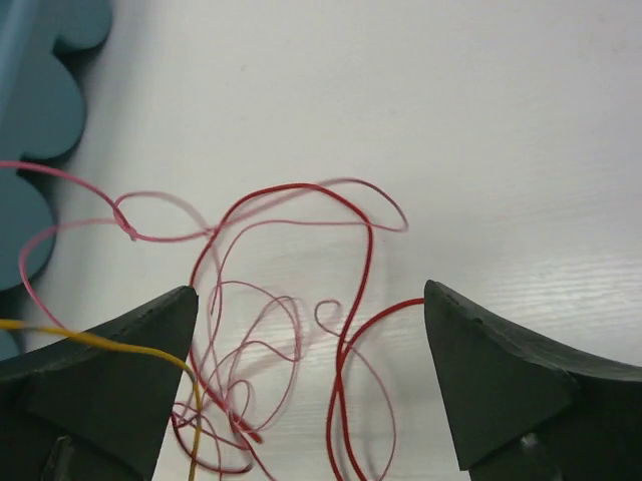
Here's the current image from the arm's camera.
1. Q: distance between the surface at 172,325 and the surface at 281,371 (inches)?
5.4 inches
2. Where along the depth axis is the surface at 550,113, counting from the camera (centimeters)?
23.0 centimeters
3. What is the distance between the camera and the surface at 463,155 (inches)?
9.6 inches
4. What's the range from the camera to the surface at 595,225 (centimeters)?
20.7 centimeters
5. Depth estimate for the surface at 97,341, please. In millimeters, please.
92 millimeters
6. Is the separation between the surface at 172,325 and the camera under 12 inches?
yes
